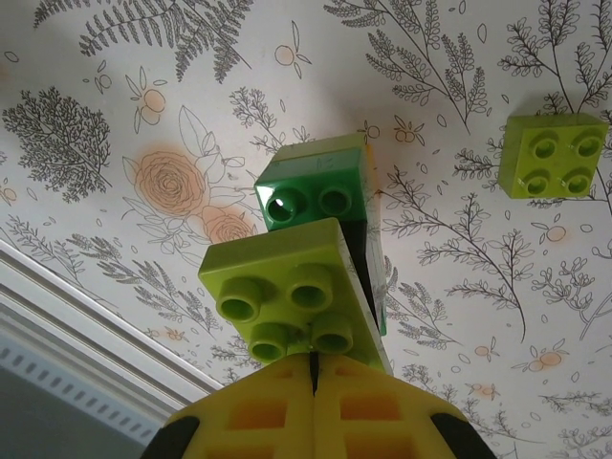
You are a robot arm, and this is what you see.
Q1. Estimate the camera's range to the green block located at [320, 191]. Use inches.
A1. Approx. 4.5 in

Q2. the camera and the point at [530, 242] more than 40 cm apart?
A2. No

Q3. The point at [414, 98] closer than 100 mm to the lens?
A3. No

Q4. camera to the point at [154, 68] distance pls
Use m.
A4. Approx. 0.171 m

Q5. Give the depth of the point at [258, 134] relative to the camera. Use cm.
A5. Approx. 18.1 cm

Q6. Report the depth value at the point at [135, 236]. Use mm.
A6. Approx. 221 mm

